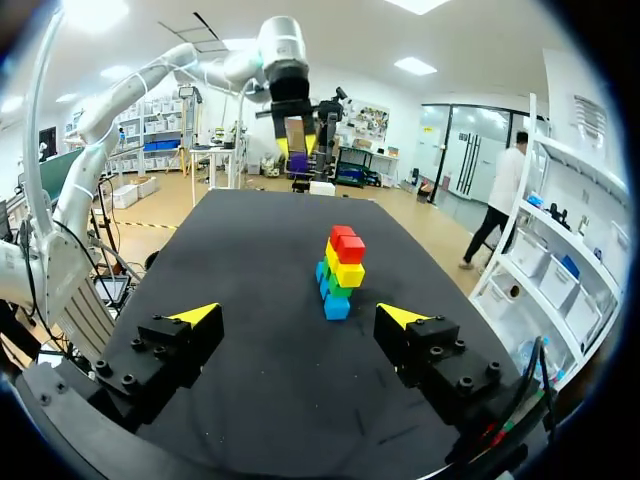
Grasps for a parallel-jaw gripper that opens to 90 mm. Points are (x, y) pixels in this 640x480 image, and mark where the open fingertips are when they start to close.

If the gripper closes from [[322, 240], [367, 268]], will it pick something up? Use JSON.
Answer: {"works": true}

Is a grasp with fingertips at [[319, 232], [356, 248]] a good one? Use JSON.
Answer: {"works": false, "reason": "slips"}

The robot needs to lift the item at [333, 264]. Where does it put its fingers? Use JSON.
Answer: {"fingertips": [[321, 247], [369, 264]]}

